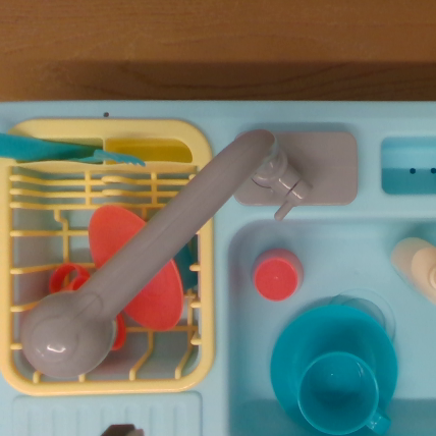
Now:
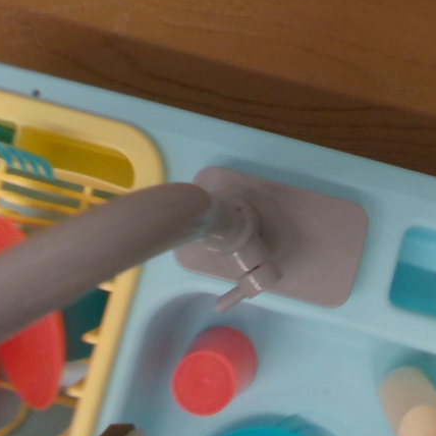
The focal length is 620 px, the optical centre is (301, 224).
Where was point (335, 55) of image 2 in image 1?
[294, 34]
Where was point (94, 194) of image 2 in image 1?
[158, 177]
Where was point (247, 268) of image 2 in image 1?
[289, 187]
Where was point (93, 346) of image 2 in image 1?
[197, 272]
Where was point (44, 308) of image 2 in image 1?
[222, 203]
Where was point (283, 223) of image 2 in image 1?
[301, 157]
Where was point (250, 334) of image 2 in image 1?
[291, 248]
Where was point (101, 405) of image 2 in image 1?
[214, 310]
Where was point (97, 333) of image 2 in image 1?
[198, 263]
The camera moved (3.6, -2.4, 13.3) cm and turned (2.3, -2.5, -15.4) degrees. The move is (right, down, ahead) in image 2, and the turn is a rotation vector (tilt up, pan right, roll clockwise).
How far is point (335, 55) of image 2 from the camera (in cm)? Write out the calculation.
Match in image 1: (294, 34)
Lens distortion: small
With the camera's turn undone = (294, 34) rotated by (-2.3, 2.5, 15.4) degrees = (368, 69)
Parallax in x = 368 - 335 = 33 px
Pixels from centre = 368 - 301 = 67 px
Depth = (focal length · move right - pixels from centre · move ahead) / parallax = (620 · 3.6 - 67 · 13.3) / 33 = (2232 - 891.1) / 33 = 1340.9 / 33 = 40.6 cm
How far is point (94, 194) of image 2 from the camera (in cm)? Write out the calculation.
Match in image 1: (158, 177)
Lens distortion: small
With the camera's turn undone = (158, 177) rotated by (-2.3, 2.5, 15.4) degrees = (200, 170)
Parallax in x = 200 - 94 = 106 px
Pixels from centre = 200 - 301 = -101 px
Depth = (focal length · move right - pixels from centre · move ahead) / parallax = (620 · 3.6 - (-101) · 13.3) / 106 = (2232 - (-1343.3)) / 106 = 3575.3 / 106 = 33.7 cm
